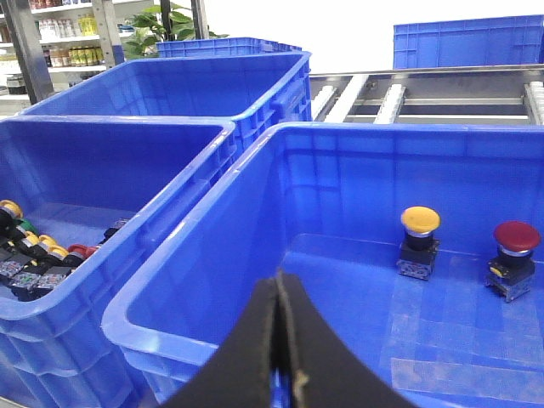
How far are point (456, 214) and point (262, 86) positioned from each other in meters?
0.453

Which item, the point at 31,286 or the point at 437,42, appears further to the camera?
the point at 437,42

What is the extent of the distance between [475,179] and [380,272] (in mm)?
139

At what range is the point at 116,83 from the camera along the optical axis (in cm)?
84.9

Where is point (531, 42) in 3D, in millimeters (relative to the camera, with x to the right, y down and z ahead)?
(583, -349, 956)

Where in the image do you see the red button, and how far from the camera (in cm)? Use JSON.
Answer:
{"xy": [515, 235], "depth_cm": 37.9}

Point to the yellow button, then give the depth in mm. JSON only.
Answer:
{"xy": [420, 221], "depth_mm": 414}

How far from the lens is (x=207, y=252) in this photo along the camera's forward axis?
34.7 cm

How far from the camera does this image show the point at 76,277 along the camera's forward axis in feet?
0.968

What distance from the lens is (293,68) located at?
2.100ft

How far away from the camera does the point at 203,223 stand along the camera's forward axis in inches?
13.37

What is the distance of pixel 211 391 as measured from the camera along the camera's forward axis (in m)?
0.066

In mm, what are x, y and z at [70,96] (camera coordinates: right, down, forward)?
(-367, -176, 750)

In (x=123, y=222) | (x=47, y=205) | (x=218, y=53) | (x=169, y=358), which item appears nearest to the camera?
(x=169, y=358)

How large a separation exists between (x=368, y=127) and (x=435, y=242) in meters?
0.137

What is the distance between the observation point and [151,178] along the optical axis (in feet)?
1.931

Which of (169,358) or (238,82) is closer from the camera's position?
(169,358)

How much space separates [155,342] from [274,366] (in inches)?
6.32

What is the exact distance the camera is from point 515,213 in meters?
0.422
